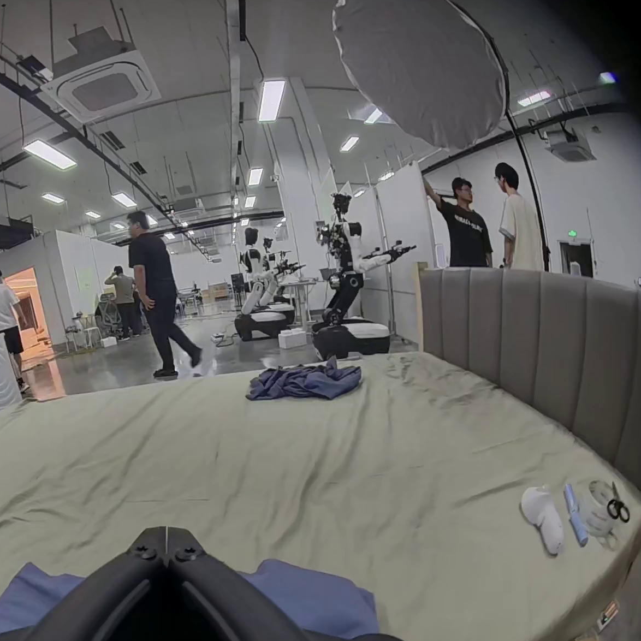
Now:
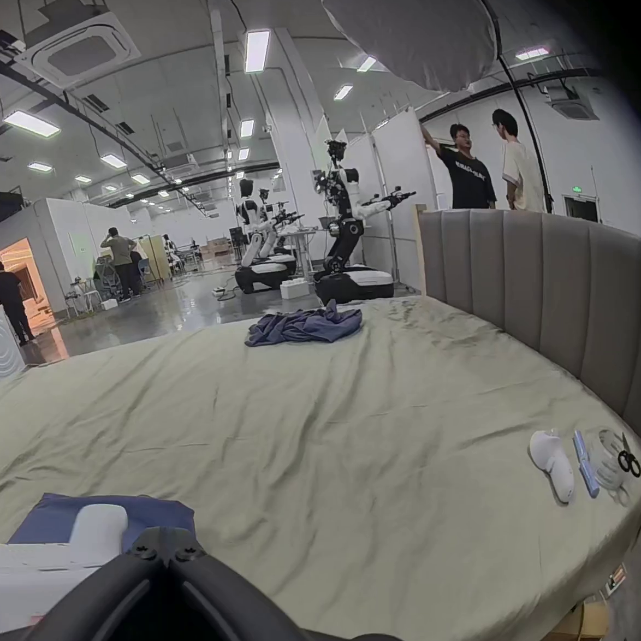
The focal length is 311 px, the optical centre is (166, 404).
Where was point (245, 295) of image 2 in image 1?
[244, 342]
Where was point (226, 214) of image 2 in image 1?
[228, 259]
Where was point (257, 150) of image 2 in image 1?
[263, 199]
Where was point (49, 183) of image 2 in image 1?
[60, 215]
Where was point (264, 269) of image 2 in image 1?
[263, 317]
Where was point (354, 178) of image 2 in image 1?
[356, 231]
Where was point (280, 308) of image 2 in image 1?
[278, 359]
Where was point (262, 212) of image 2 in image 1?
[265, 261]
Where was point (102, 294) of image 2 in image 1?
[102, 331]
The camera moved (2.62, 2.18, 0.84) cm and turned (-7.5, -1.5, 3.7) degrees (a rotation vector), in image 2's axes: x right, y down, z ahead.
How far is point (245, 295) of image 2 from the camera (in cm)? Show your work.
In image 1: (244, 342)
Lens distortion: too large to triangulate
Estimated depth ~ 393.9 cm
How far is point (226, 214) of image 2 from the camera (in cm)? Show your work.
In image 1: (228, 259)
Lens distortion: too large to triangulate
Estimated depth ~ 648.6 cm
